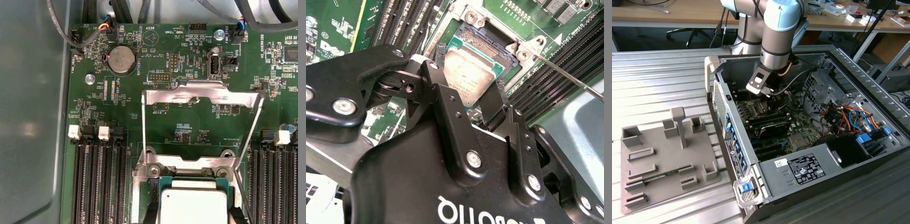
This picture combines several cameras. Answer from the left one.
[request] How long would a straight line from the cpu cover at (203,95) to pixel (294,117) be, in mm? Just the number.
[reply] 88
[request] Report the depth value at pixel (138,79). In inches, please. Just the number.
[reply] 6.8
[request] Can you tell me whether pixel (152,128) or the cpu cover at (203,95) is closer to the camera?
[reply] cpu cover at (203,95)
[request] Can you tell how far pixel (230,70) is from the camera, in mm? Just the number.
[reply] 170
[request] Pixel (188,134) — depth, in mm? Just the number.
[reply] 166
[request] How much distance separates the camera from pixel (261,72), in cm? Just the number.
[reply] 16.9
